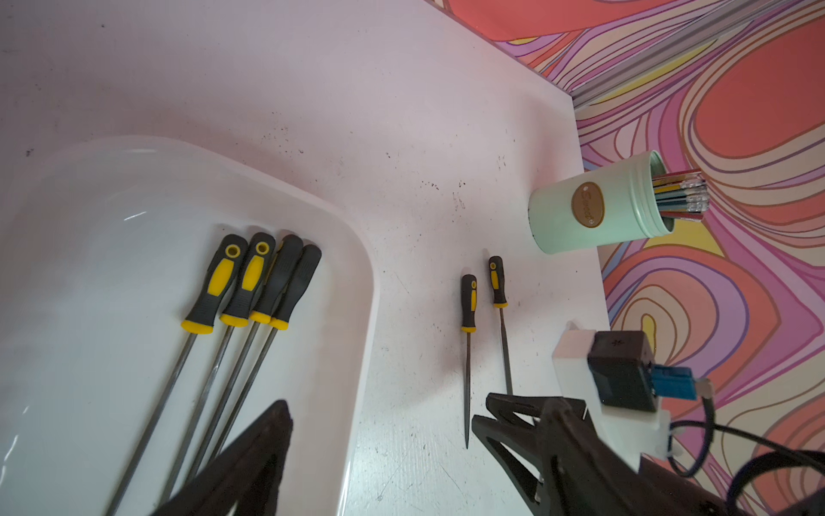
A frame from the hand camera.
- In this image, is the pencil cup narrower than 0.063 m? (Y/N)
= N.
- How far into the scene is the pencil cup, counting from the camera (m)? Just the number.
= 0.381
